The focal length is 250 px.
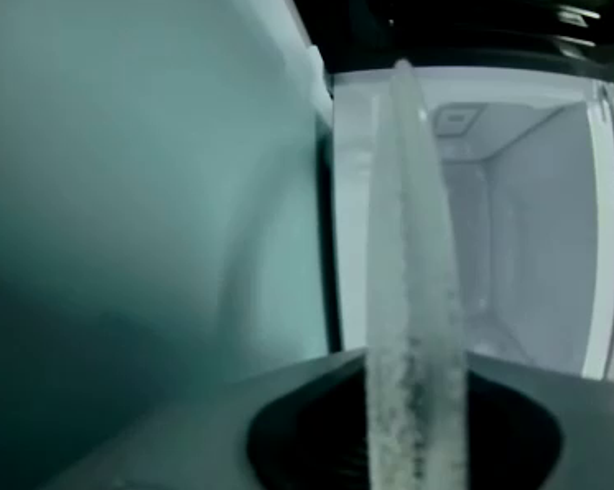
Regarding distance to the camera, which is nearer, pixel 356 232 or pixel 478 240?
pixel 356 232

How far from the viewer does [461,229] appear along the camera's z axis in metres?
0.375

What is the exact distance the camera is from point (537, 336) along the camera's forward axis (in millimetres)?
201

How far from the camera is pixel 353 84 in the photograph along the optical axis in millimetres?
177

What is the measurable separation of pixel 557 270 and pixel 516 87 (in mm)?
186

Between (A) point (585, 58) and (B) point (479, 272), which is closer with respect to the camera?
(A) point (585, 58)

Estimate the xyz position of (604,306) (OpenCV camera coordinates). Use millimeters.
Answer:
(249, 64, 115)

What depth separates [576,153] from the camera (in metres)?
0.119

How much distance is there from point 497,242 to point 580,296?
209mm

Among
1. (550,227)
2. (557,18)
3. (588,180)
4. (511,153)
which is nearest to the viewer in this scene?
(557,18)

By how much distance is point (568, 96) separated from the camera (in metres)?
0.112

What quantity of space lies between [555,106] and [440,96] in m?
0.112

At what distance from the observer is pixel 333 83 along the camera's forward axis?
0.181 meters

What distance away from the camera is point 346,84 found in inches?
7.04

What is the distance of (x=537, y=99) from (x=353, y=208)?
19.5 centimetres

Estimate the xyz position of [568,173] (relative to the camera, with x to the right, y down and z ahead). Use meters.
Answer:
(0.226, -0.062, 0.135)

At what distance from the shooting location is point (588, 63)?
0.277 ft

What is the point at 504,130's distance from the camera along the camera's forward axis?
0.729 ft

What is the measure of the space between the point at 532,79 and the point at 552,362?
28.7 centimetres

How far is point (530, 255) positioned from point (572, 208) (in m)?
0.102

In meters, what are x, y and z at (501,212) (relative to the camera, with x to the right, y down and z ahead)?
(0.290, -0.046, 0.298)

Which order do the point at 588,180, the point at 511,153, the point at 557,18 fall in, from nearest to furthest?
the point at 557,18, the point at 588,180, the point at 511,153
